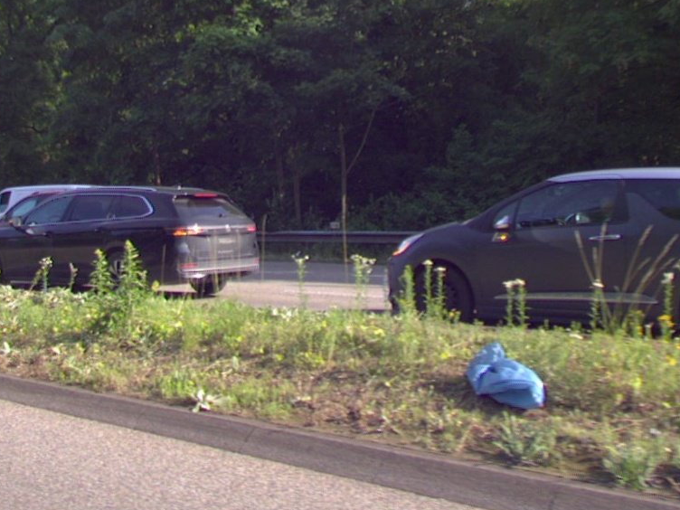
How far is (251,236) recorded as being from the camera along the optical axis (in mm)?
11695

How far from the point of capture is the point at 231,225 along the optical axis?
1125 cm

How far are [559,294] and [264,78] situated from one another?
18.3 metres

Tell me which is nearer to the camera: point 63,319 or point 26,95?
point 63,319

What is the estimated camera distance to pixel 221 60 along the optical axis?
972 inches

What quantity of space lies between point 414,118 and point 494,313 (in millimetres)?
29268

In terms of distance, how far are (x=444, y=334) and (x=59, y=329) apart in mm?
4106

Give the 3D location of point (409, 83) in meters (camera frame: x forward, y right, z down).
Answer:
(28.04, 2.09, -5.17)

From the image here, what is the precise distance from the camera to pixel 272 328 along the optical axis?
7.55m

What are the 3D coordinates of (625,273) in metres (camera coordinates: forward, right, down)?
(7.63, 2.29, 0.14)

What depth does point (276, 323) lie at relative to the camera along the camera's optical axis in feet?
25.8

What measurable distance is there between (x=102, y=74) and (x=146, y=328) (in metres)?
24.5

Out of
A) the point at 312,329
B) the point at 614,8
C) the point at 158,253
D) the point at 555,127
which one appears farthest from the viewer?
the point at 555,127

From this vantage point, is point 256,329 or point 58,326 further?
point 58,326

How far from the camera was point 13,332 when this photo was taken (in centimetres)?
888

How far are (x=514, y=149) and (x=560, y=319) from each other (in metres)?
17.3

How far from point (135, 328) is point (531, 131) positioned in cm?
1743

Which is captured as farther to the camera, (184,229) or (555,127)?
(555,127)

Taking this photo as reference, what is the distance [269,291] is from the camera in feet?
43.4

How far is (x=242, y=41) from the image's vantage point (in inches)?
974

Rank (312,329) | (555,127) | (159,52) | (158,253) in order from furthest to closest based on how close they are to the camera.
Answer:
1. (159,52)
2. (555,127)
3. (158,253)
4. (312,329)

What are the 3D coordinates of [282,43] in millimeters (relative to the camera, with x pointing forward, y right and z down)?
(25350, -1671, -5844)

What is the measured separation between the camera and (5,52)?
36673mm
